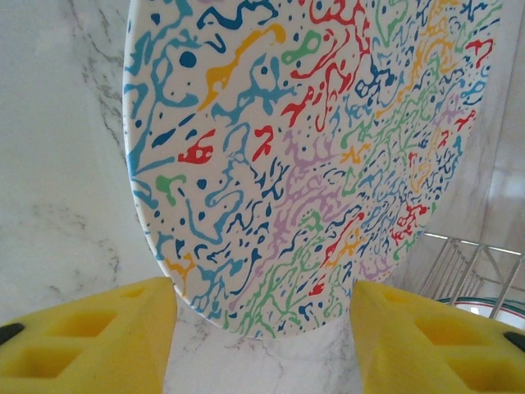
Ignoring sideways offset, the rearmost speckled plate located at column 296, row 130 is ahead of the fingertips along the gripper's axis by 63mm.
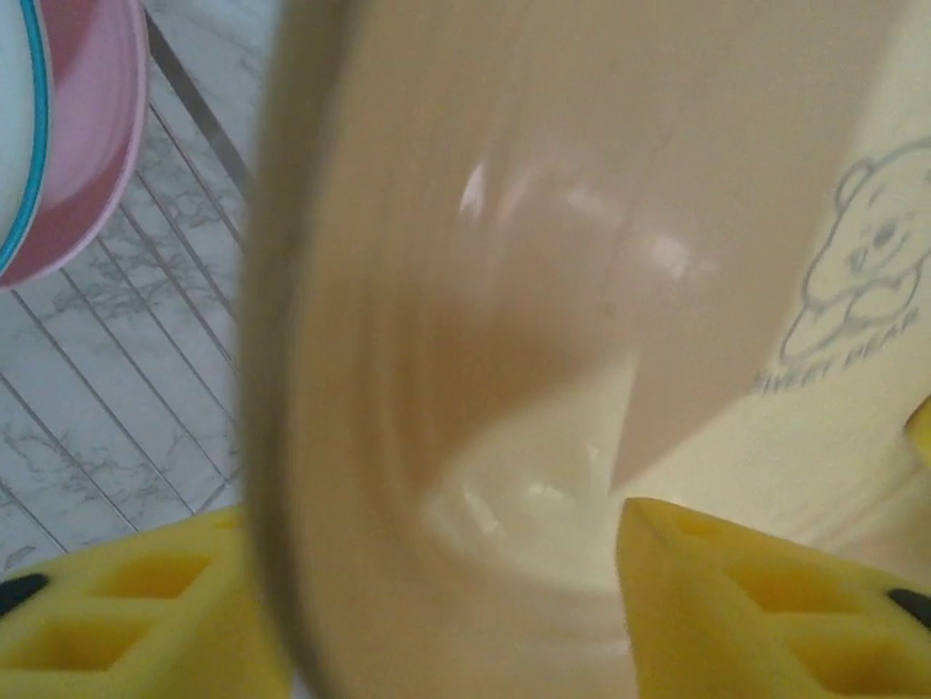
Ignoring sideways offset, the plain pink plate located at column 98, row 44 is ahead of the fingertips along the gripper's axis by 123mm.
